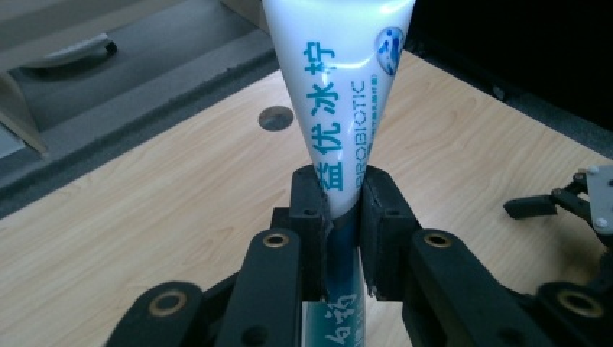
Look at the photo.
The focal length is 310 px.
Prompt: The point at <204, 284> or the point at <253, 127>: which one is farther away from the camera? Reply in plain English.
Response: Checking the point at <204, 284> against the point at <253, 127>, the farther from the camera turns out to be the point at <253, 127>.

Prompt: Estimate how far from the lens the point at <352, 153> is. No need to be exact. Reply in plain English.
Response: Measured from the camera, the point at <352, 153> is 0.08 m away.

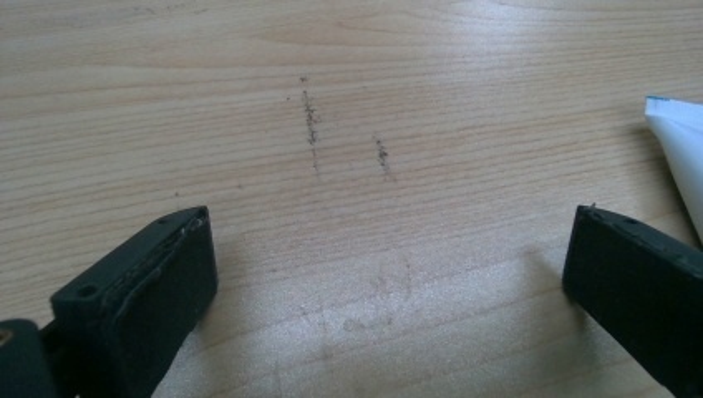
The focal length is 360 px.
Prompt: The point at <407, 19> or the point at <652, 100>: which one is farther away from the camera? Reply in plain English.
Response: Checking the point at <407, 19> against the point at <652, 100>, the farther from the camera turns out to be the point at <407, 19>.

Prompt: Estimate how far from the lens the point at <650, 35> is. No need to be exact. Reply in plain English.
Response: Measured from the camera, the point at <650, 35> is 0.14 m away.

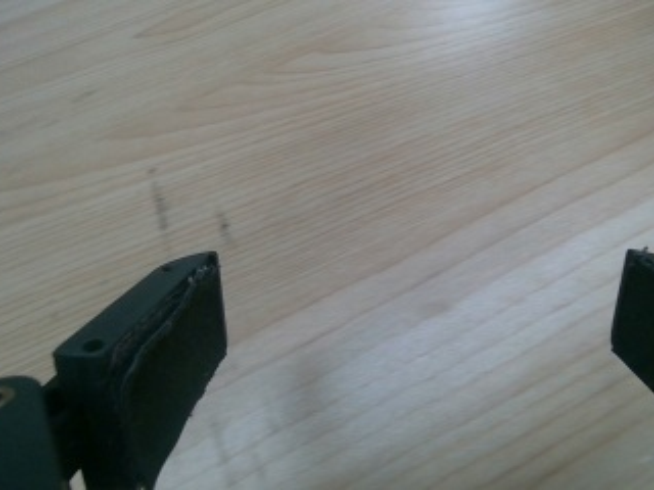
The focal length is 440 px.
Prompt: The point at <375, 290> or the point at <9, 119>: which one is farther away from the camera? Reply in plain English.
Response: Checking the point at <375, 290> against the point at <9, 119>, the farther from the camera turns out to be the point at <9, 119>.

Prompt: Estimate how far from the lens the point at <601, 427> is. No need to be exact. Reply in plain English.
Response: Measured from the camera, the point at <601, 427> is 0.11 m away.

